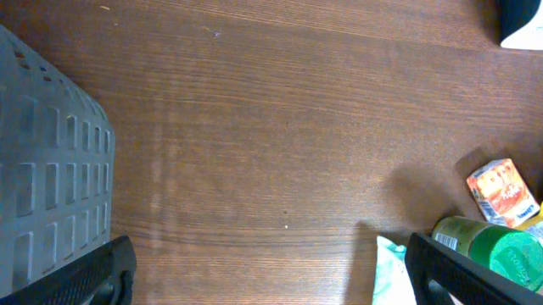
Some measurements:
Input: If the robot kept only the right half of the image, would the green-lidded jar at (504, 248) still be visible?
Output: yes
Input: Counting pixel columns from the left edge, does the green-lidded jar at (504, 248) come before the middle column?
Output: no
